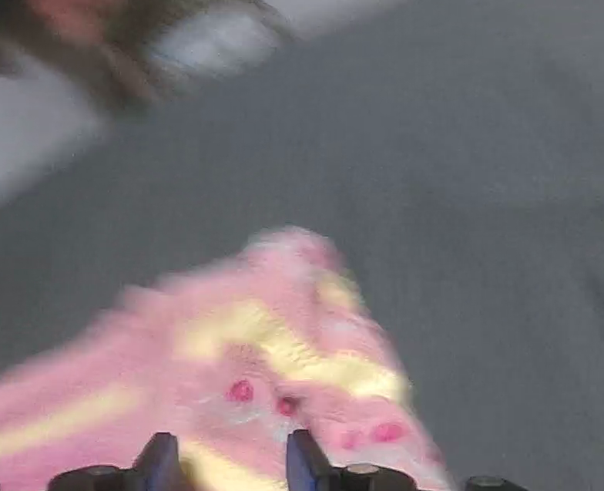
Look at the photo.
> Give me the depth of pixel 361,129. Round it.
27 centimetres.
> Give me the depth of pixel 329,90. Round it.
32 centimetres.
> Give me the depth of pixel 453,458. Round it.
15 centimetres.
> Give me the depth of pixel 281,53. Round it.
38 centimetres.
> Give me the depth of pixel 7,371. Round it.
28 centimetres.
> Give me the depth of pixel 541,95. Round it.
23 centimetres.
